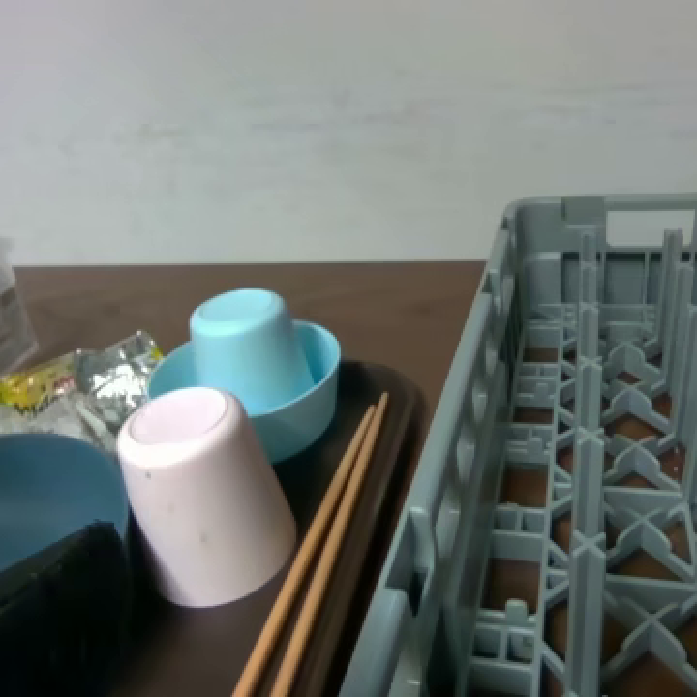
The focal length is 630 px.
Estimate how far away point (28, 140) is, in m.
0.646
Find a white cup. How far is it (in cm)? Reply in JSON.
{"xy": [208, 502], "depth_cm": 26.7}
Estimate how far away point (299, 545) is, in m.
0.317
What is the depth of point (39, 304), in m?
0.627
